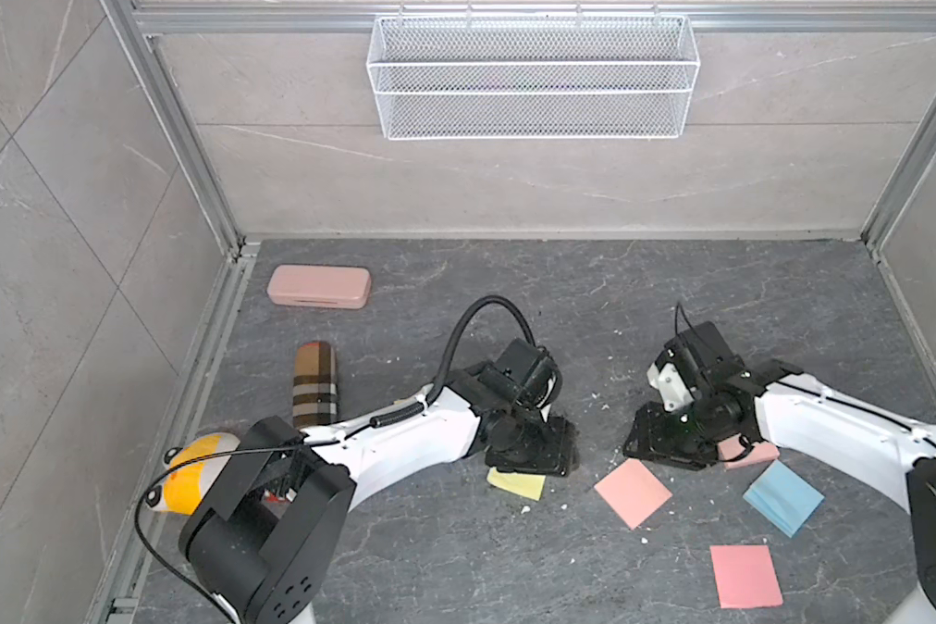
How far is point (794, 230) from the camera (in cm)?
127.5
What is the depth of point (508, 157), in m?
1.142
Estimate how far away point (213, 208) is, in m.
1.182
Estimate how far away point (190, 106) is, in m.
1.067
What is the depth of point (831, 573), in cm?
85.9
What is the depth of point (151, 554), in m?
0.485
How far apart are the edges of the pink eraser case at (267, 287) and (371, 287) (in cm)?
17.5
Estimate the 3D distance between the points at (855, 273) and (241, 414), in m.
1.047
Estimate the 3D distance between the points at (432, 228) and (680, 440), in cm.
65.5
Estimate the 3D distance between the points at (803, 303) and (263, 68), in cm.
94.8
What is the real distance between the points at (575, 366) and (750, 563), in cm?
36.8
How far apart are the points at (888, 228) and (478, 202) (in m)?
0.750
